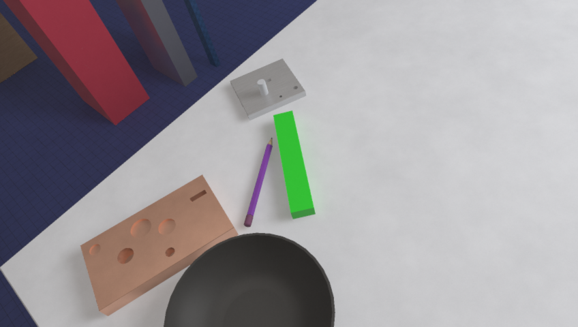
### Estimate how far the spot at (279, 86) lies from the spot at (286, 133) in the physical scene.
10.8 centimetres

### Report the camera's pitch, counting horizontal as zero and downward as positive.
52°

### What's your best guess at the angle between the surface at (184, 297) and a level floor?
54°

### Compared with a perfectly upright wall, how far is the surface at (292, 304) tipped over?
86°

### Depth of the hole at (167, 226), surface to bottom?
0.5 centimetres

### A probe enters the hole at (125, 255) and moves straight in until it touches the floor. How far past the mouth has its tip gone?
1.9 centimetres

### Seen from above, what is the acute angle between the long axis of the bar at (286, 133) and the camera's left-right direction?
81°

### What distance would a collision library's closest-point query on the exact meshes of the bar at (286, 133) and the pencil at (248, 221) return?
0.8 centimetres

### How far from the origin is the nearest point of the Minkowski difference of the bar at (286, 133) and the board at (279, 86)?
2.6 centimetres

